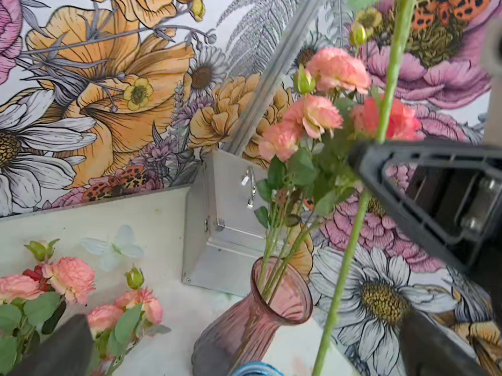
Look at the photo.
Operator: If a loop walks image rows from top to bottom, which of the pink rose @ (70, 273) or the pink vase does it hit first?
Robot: The pink rose.
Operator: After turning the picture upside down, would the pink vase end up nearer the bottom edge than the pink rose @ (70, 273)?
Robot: No.
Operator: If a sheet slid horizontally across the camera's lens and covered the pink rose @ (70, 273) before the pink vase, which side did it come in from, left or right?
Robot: Left.
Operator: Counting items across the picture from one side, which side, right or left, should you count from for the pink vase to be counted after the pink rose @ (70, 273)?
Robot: Left.
